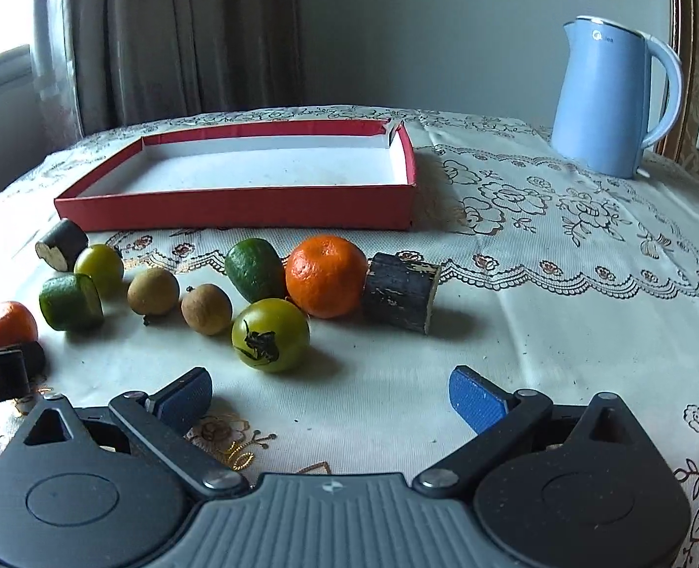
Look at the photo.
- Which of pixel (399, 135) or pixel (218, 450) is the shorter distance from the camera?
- pixel (218, 450)
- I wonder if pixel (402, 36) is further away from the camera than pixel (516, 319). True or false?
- true
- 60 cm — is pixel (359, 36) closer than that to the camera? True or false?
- false
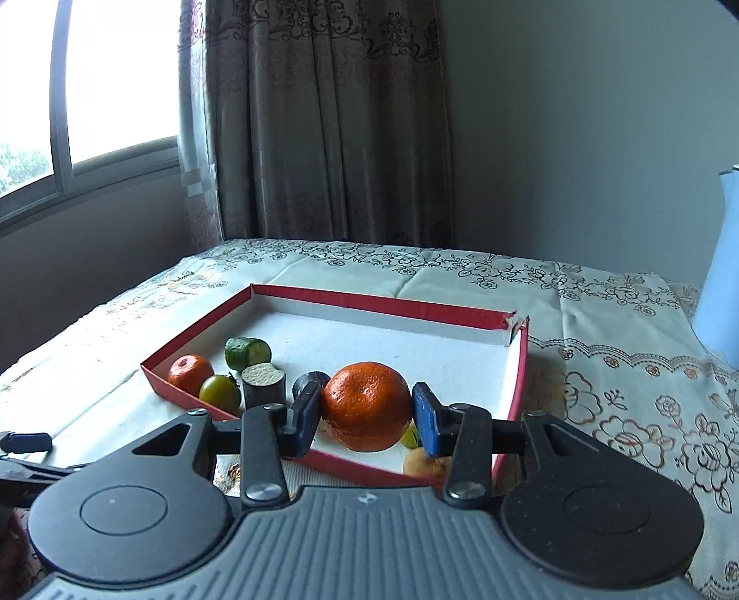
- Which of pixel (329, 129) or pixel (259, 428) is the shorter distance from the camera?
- pixel (259, 428)
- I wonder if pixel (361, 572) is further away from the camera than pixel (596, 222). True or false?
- false
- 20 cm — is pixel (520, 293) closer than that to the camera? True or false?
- false
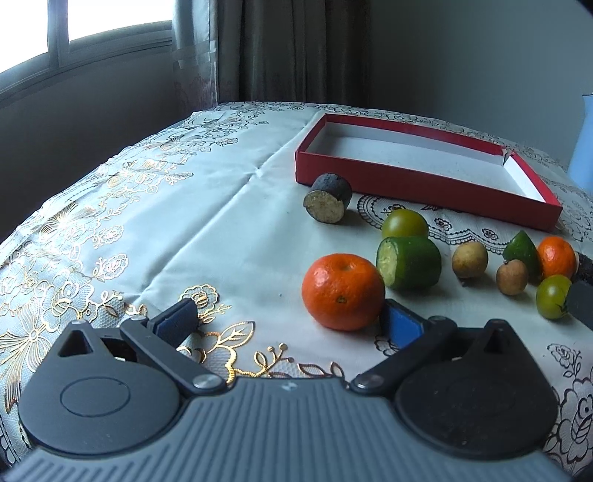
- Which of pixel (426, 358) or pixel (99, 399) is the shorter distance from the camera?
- pixel (99, 399)
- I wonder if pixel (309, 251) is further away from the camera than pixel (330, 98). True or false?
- false
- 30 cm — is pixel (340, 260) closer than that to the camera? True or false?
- true
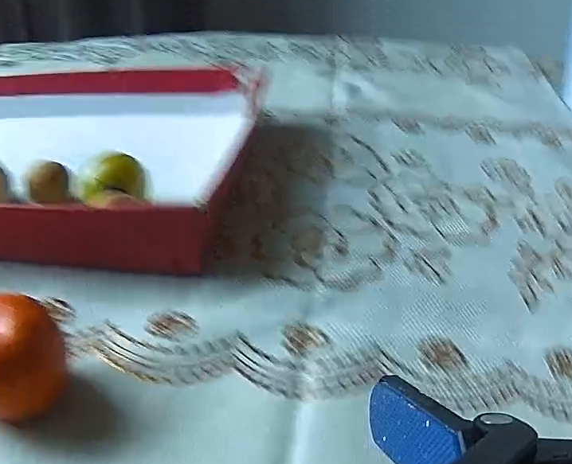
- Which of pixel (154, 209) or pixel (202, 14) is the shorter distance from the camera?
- pixel (154, 209)
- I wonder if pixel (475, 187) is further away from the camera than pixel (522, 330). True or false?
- true
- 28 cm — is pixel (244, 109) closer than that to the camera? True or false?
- false
